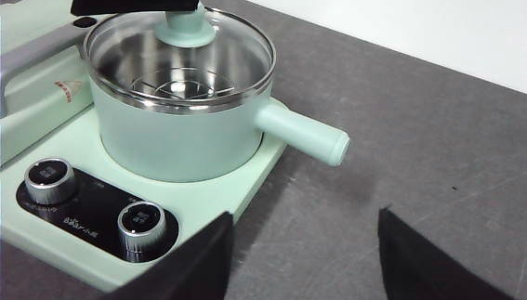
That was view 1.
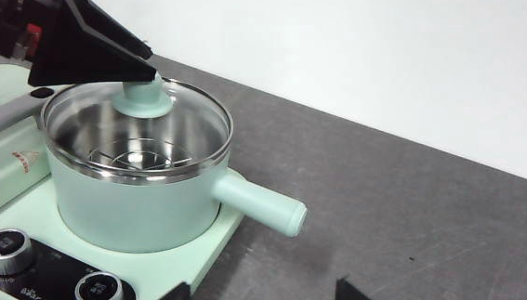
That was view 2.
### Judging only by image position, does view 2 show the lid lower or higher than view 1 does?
lower

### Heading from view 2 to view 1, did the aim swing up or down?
down

